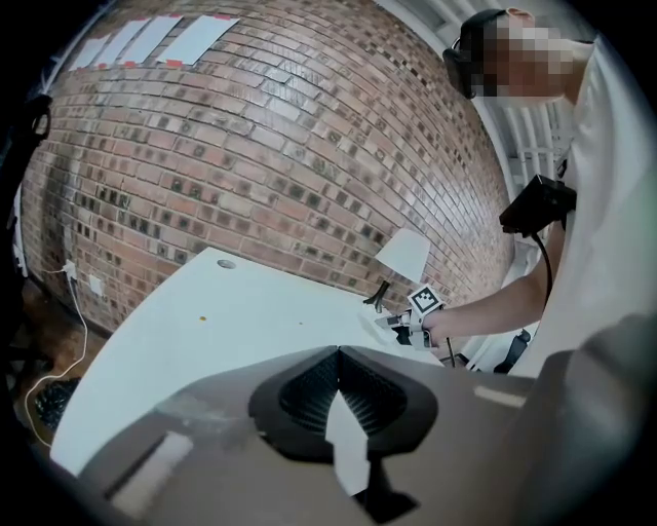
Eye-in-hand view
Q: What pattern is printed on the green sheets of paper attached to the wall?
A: The sheets of paper on the wall are white rather than green, and no printed pattern is discernible on them.
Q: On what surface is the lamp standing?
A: The lamp is standing on the white table.
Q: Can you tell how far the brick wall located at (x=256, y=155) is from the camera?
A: 41.3 cm
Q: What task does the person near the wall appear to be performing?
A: Handling a small lamp with a gripper
